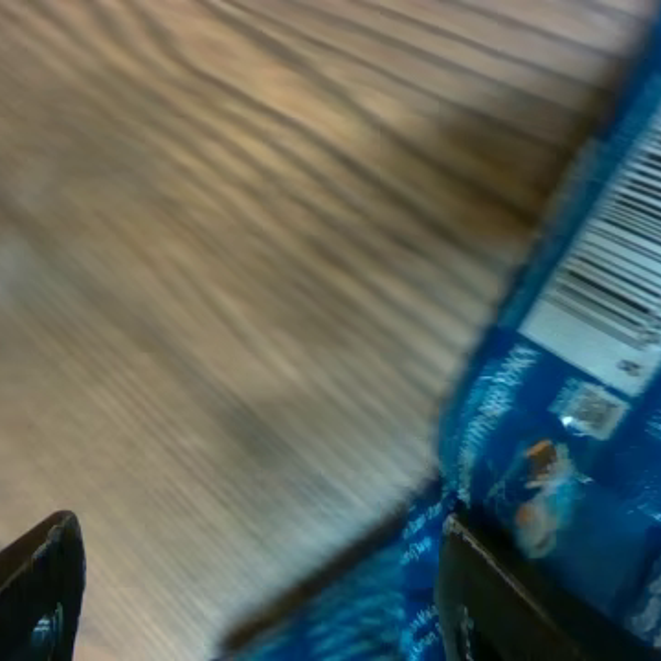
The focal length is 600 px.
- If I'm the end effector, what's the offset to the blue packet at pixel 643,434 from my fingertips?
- Right by 54 mm, then up by 23 mm, then back by 3 mm
